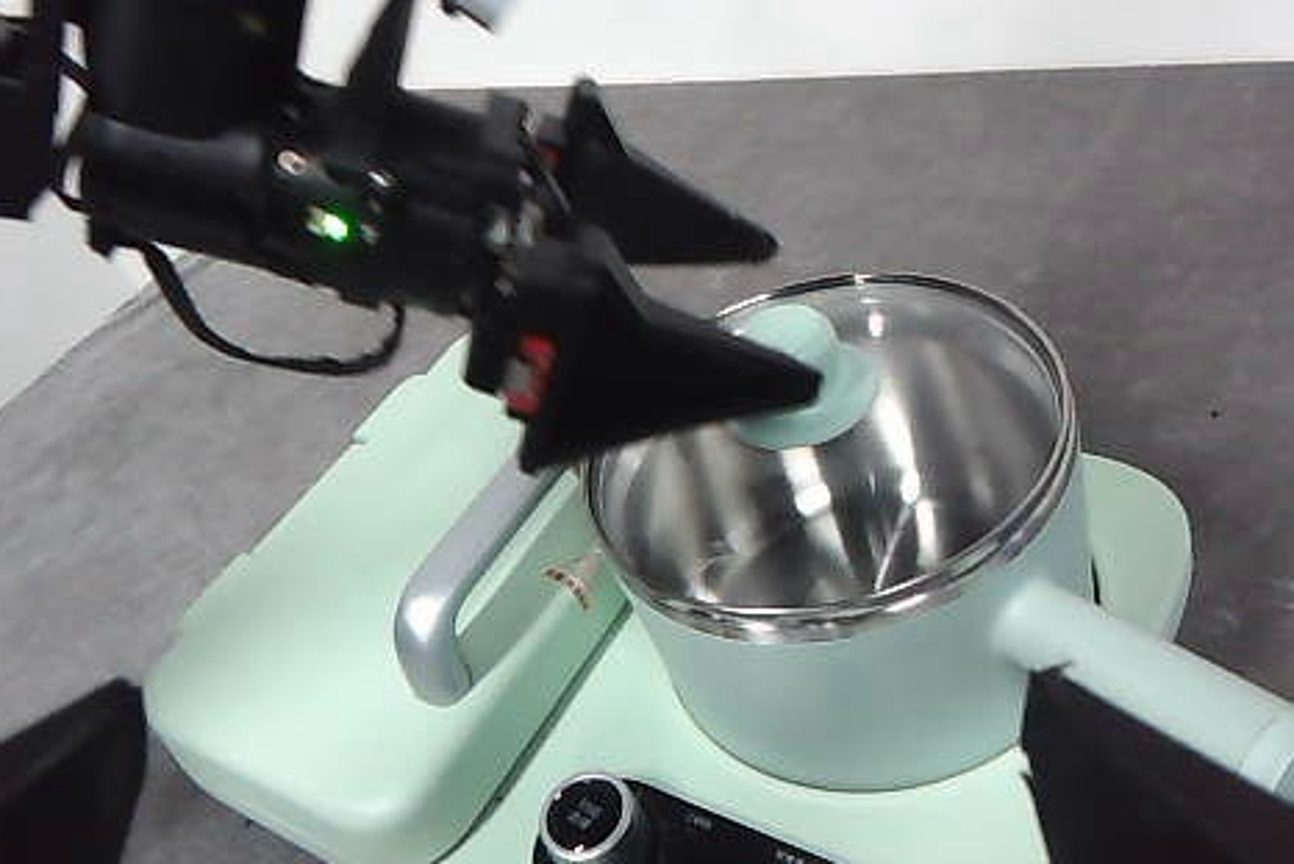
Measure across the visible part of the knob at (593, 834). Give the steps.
Actual size ≈ 3.4 cm
Opposite edges: (550, 860), (640, 806)
Apparent size = √((640 - 550)² + (860 - 806)²) = 105 px
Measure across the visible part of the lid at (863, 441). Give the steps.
Actual size ≈ 15.2 cm
Opposite edges: (602, 534), (1063, 371)
Apparent size = √((1063 - 602)² + (534 - 371)²) = 489 px
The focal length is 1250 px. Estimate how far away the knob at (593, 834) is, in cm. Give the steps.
Depth = focal length · actual size / apparent size = 1250 · 3.4 / 105 = 40.5 cm
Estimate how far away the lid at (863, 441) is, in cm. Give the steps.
Depth = focal length · actual size / apparent size = 1250 · 15.2 / 489 = 38.9 cm
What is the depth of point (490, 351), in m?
0.343
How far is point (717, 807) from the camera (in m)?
0.416
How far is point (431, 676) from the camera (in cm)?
44.0
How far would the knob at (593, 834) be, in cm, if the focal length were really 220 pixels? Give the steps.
Depth = focal length · actual size / apparent size = 220 · 3.4 / 105 = 7.1 cm
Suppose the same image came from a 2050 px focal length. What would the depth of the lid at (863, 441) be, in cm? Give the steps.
Depth = focal length · actual size / apparent size = 2050 · 15.2 / 489 = 63.7 cm
